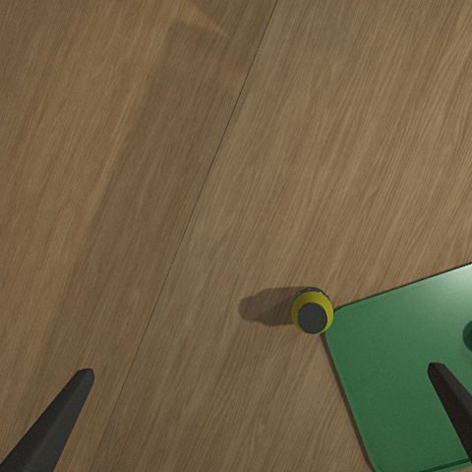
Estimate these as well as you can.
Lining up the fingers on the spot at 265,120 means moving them 1.1 centimeters to the right and 1.9 centimeters up.
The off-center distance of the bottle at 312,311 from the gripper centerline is 5.4 centimeters to the right.
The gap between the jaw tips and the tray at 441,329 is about 40.4 centimeters.
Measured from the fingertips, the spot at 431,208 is 40.9 centimeters away.
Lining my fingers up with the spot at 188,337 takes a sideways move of 9.4 centimeters to the left.
